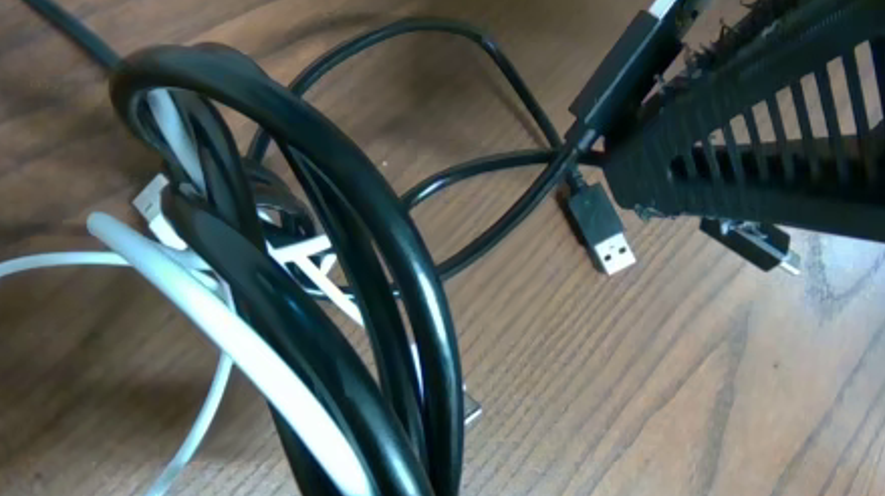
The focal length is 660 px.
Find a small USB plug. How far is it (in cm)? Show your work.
Pixel: (593, 218)
Opposite edges: (579, 189), (620, 270)
Size in the image = √((620 - 579)² + (270 - 189)²) = 91 px
Actual size ≈ 3.5 cm
Distance from the camera = focal length × actual size / size in the image = 660 × 3.5 / 91 = 25.4 cm
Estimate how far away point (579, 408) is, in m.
0.238
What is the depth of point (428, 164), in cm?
22.9
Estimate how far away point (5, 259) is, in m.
0.171
